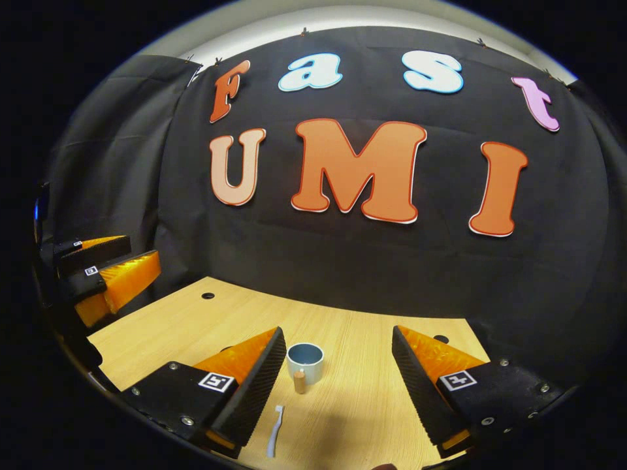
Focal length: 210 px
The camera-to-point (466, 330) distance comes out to 0.492 m.
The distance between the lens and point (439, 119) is 0.451 m.
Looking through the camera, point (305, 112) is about 0.595 m away.
